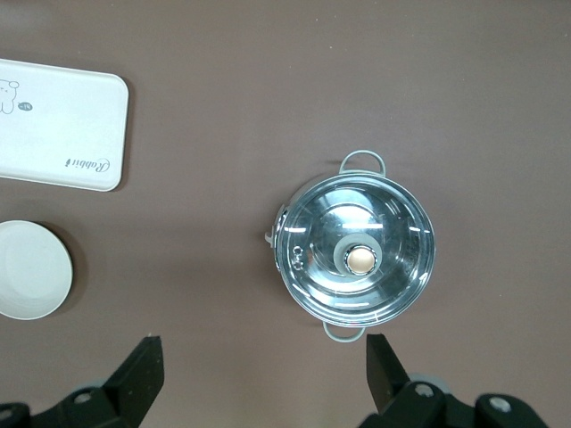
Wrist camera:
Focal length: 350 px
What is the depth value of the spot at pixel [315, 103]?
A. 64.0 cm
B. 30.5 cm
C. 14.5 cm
A
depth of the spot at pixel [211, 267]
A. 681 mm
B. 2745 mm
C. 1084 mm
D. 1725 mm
A
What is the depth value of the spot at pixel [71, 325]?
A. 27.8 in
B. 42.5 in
A
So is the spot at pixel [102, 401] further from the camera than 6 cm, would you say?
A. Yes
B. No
A
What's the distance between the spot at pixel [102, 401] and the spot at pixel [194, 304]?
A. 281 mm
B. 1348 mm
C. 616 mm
C
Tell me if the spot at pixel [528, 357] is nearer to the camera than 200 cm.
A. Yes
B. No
A
